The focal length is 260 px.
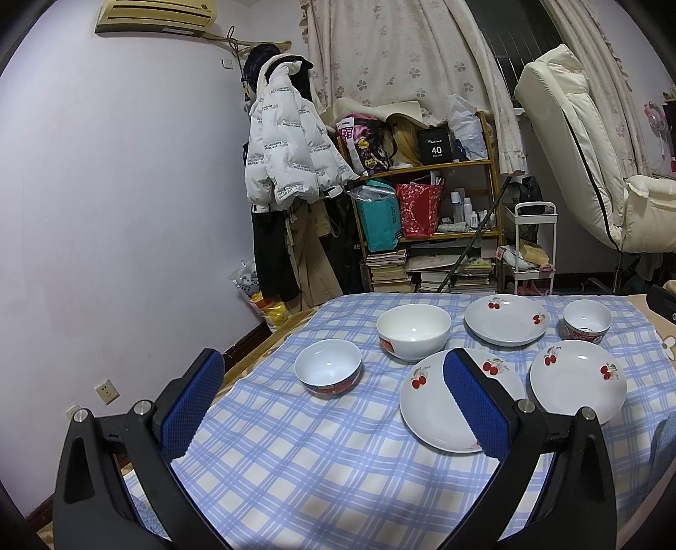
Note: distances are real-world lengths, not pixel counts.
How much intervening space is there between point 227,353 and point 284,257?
58.8 cm

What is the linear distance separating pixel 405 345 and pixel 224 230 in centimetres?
114.5

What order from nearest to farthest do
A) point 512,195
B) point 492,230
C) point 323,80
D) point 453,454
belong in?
point 453,454, point 512,195, point 492,230, point 323,80

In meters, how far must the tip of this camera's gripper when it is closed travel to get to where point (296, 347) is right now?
0.467

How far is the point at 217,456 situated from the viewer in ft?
0.963

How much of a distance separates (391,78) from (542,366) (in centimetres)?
142.6

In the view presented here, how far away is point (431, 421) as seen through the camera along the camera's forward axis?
0.981ft

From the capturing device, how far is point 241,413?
0.389 m

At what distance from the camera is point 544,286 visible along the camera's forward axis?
112.4 cm

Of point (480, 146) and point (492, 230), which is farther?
point (492, 230)

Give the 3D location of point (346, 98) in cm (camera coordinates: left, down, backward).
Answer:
(-6.6, -99.9, -122.8)

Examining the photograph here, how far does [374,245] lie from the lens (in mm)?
1206

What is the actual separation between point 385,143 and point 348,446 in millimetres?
1168

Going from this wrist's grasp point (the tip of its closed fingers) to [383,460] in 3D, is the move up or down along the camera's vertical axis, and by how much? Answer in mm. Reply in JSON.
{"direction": "down", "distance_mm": 198}

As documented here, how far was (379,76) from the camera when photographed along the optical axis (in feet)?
3.592

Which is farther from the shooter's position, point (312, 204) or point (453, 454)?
point (312, 204)

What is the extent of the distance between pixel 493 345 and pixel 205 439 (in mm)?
529

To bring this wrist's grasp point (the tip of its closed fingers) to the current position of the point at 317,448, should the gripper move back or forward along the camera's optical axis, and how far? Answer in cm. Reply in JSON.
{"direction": "forward", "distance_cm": 17.0}

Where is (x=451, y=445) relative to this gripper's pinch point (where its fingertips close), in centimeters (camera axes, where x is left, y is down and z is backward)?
(-14.7, 17.8, -12.2)

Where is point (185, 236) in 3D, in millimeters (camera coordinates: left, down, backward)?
(701, -184, -1070)

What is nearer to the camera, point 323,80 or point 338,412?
point 338,412

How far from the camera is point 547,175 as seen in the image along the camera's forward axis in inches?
37.67

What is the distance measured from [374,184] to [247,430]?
1.070 m

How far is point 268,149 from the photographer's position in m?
0.883

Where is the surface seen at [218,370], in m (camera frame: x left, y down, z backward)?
(0.047, 0.038, -0.093)

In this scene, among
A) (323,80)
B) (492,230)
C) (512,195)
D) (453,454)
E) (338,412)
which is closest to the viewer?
(453,454)

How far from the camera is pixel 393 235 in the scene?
117.2 centimetres
